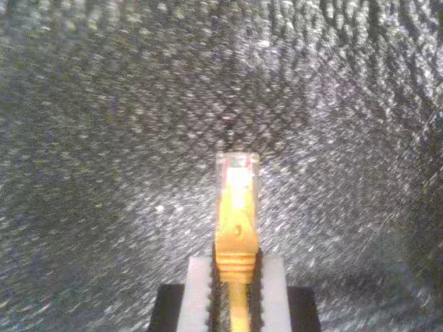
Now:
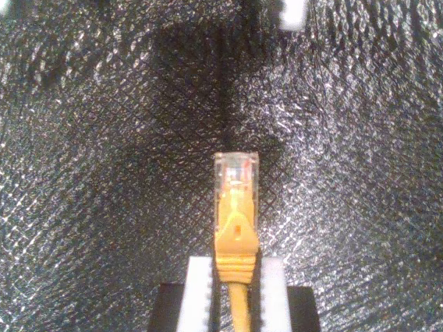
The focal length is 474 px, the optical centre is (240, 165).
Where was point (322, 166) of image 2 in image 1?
hidden
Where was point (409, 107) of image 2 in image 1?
[354, 116]
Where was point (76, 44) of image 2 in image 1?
out of view
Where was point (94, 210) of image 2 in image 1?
out of view
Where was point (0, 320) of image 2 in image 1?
out of view
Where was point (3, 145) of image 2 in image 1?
out of view
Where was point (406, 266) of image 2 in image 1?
[328, 289]
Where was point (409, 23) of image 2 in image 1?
[367, 15]
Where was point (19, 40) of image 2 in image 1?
out of view
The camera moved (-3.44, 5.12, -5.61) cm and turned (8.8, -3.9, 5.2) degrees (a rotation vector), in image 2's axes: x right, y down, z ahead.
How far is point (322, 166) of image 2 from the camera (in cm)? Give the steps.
Match in image 1: hidden, so can't triangulate
Estimated depth ≈ 36.5 cm
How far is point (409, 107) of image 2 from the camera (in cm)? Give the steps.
Match in image 1: (354, 116)
Lens distortion: small
Without the rotation = (354, 116) rotated by (-8.8, 3.9, -5.2) degrees = (386, 177)
Parallax in y = 177 − 107 = 70 px
Pixels from centre = 177 − 165 = 12 px
Depth = (focal length × move down − pixels from centre × move ahead) / parallax = (474 × 5.12 − 12 × (-5.61)) / 70 = (2426.88 − (-67.32)) / 70 = 2494.2 / 70 = 35.6 cm
